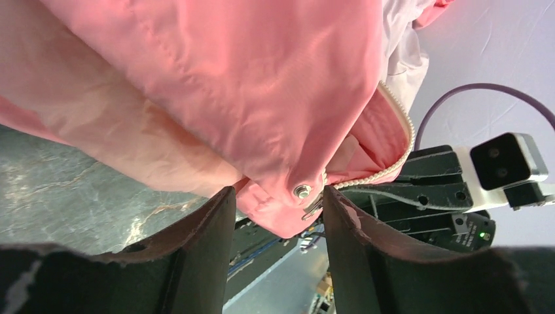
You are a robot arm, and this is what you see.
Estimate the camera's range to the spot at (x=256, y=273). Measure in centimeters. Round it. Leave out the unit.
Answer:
40
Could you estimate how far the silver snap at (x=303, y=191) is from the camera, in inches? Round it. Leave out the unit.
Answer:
7
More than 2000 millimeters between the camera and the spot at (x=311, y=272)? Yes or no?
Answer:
No.
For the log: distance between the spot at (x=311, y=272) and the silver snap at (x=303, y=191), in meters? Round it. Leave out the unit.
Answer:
0.62
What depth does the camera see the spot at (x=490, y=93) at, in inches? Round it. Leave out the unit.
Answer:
25
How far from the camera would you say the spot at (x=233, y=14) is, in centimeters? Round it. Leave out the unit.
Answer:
14
